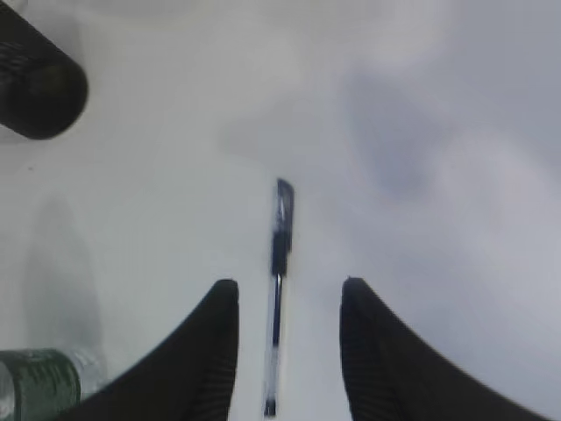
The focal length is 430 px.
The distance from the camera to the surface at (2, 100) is 12.6 inches.
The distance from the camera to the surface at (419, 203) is 11.7 inches.
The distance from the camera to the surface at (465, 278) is 10.9 inches.
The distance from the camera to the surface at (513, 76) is 12.3 inches.
